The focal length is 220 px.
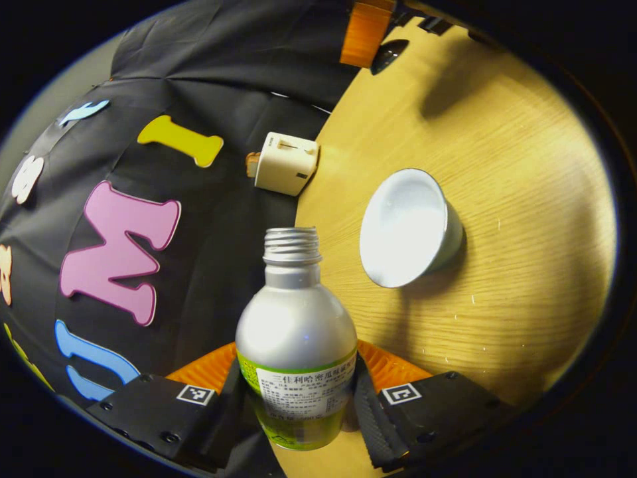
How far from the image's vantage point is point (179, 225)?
0.472 metres

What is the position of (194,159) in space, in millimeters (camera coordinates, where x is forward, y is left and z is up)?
(552, 393, 298)

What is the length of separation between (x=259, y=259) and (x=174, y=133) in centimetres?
59.2

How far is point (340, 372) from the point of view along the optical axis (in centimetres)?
8.2

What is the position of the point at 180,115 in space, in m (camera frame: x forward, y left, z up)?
(0.551, 0.513, 0.548)

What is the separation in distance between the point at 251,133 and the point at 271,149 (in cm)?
27.3

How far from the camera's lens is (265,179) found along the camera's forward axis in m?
0.613

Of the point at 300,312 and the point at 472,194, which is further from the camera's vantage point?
the point at 472,194

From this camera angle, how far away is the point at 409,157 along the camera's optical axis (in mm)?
206

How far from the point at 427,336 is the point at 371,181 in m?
0.236

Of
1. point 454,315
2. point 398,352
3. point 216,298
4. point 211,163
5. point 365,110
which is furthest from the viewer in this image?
point 211,163

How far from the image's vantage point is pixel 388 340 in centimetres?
16.9

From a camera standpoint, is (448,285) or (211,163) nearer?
(448,285)

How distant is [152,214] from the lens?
42.7cm

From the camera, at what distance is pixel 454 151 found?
0.141m

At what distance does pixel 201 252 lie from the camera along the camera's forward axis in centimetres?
48.7

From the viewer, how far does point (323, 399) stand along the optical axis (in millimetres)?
75

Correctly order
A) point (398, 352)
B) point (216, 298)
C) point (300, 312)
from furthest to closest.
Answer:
point (216, 298)
point (398, 352)
point (300, 312)

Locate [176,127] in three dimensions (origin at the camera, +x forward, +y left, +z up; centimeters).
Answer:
(53.5, 49.5, 46.4)

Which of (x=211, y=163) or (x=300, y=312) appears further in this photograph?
(x=211, y=163)

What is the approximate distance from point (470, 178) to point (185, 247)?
57.4 centimetres

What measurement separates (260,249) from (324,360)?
1.770ft

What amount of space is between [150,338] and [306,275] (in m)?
0.513
